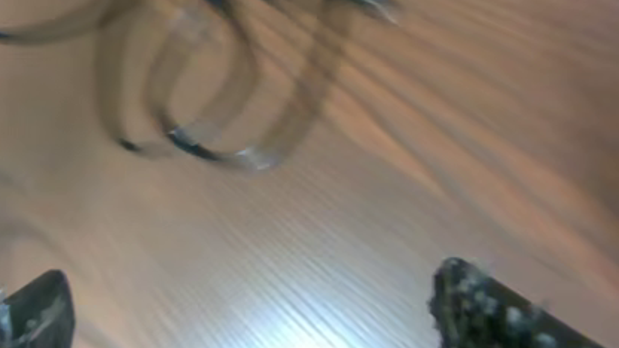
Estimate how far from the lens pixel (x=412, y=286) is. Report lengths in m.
0.235 m
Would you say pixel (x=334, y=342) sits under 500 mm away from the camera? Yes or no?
Yes
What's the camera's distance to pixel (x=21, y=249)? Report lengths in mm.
365 mm
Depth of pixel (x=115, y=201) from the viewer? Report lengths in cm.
33.0 cm
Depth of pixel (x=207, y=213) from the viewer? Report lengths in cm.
29.4 cm
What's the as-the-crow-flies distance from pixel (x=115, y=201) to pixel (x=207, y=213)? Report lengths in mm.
84 mm
